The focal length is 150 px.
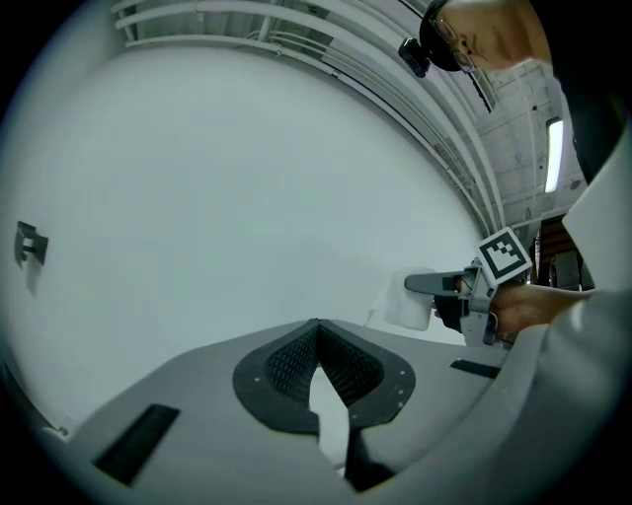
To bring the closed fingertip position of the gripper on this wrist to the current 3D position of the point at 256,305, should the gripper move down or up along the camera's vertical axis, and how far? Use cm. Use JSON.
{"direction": "down", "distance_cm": 8.2}

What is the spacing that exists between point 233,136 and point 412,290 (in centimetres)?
63.6

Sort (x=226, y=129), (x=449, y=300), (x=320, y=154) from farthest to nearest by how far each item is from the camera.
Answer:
(x=320, y=154) → (x=226, y=129) → (x=449, y=300)

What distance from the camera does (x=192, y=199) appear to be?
12.18 inches

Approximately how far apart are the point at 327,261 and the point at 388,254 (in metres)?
0.295

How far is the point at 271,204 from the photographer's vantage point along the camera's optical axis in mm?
403

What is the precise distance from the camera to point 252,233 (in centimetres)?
36.9

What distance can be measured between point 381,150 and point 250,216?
0.819m

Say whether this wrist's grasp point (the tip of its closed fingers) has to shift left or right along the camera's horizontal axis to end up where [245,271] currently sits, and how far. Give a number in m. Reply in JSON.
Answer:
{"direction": "left", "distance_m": 0.186}

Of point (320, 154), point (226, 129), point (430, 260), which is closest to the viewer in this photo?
point (226, 129)

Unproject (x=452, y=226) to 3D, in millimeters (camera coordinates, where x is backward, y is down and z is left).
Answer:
(-1075, -229, -1241)

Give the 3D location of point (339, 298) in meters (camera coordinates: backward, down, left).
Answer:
(-0.451, 0.148, -0.070)

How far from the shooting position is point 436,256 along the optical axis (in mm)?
803

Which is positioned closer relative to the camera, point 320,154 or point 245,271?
point 245,271

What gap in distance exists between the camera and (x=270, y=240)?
1.272 ft

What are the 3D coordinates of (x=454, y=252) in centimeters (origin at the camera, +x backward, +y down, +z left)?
(-99.8, 0.6, -116.7)

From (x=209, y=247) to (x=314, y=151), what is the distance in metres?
0.485

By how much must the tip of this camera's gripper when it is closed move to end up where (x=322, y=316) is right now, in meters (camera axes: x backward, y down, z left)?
(-0.305, 0.137, -0.008)

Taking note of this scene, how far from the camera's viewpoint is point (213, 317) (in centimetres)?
29.7

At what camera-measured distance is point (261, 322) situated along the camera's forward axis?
0.344 metres

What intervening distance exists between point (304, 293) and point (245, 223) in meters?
0.249

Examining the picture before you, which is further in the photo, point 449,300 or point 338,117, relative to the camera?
point 338,117

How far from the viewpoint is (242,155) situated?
383 mm

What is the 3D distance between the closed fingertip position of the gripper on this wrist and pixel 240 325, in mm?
316

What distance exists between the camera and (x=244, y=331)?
0.322 meters

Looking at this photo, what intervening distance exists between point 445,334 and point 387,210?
954mm

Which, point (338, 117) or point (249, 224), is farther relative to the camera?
point (338, 117)
